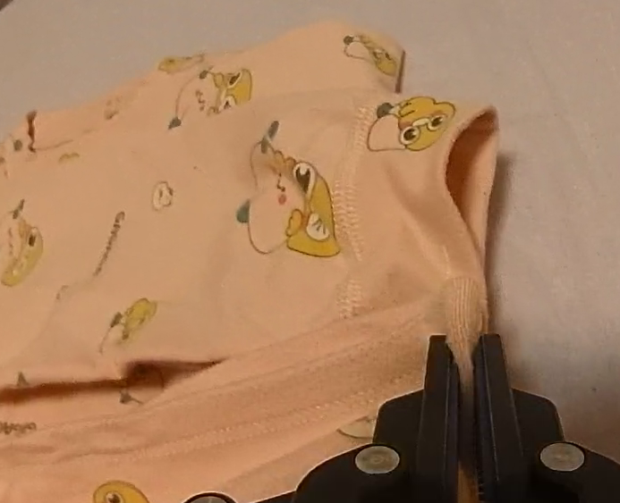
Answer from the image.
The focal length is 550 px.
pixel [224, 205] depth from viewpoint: 19 cm
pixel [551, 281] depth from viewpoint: 14 cm
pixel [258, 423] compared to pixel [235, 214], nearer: Pixel [258, 423]
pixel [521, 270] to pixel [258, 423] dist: 8 cm
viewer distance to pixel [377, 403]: 13 cm
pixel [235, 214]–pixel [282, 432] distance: 7 cm
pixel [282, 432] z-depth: 14 cm
